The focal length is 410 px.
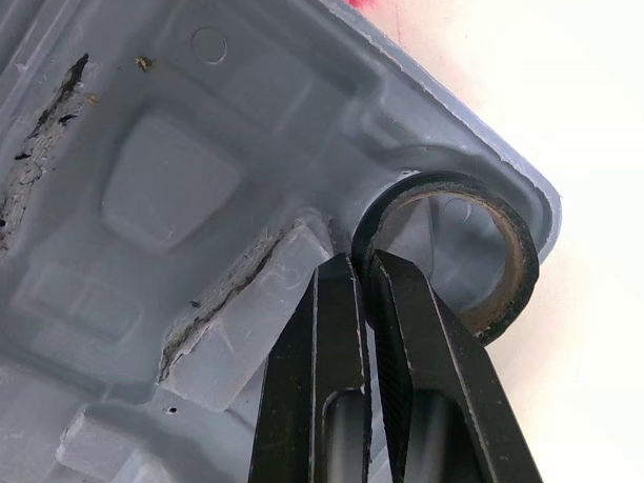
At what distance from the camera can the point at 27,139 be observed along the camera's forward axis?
0.282 feet

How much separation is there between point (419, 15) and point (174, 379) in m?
0.11

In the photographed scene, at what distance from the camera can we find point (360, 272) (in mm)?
98

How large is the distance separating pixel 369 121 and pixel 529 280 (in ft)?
0.17

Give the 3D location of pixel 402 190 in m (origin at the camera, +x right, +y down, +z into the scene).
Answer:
(0.019, -0.012, 0.097)

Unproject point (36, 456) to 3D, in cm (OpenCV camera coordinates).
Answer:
(-7.9, 5.9, 11.3)

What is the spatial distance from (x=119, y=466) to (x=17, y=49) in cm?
10.8

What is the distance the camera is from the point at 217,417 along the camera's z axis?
12.0 centimetres

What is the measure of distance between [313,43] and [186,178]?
0.139 feet

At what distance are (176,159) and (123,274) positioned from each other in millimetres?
33

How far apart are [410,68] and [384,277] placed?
5.0 cm

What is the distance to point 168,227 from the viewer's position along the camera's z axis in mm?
102

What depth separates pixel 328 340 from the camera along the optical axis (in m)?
0.07

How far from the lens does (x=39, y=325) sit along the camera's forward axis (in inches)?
4.12

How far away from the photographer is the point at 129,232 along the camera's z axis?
0.10m

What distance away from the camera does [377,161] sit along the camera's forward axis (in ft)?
0.33

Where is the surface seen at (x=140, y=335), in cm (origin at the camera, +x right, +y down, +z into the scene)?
(-4.9, 2.5, 11.1)

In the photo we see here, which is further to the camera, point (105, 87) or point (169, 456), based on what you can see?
point (169, 456)

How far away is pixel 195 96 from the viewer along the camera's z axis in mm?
94
